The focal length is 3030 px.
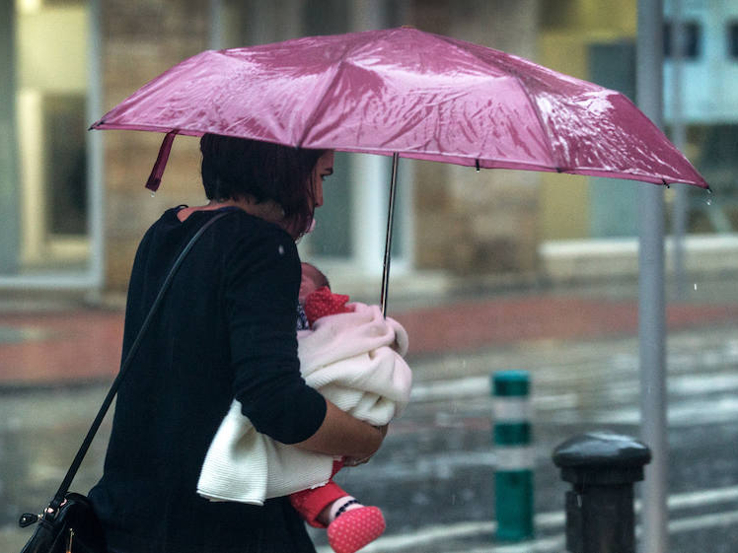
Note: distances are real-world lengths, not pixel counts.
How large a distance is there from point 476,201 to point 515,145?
1258 inches

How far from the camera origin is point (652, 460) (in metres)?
9.82

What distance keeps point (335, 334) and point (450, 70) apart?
638 millimetres

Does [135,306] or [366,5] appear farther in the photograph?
[366,5]

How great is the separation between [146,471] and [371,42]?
3.73ft

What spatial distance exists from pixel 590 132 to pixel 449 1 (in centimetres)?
3147

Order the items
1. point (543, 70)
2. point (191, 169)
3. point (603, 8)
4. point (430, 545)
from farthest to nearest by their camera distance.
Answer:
1. point (603, 8)
2. point (191, 169)
3. point (430, 545)
4. point (543, 70)

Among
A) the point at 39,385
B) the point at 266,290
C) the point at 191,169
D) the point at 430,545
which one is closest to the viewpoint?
the point at 266,290

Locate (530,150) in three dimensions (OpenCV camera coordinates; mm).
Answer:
(311, -244, 5847)

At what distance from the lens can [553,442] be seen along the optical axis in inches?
694

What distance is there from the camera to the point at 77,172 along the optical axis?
1403 inches

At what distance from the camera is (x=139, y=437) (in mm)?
5627

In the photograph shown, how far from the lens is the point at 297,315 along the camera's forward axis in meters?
5.57

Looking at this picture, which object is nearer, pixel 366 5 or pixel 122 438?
pixel 122 438

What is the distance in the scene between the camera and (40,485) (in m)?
15.3

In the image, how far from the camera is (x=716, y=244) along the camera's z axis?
139 feet

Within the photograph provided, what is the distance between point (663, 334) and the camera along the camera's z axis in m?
9.86

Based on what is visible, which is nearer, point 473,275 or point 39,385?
point 39,385

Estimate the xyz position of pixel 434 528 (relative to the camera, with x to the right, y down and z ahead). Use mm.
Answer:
(292, 1124, 13483)

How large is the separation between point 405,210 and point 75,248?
15.9 feet

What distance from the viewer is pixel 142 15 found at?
3410cm

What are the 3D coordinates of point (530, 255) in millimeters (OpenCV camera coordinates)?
(2053, -264, 38555)

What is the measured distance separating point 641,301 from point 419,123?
4.19m
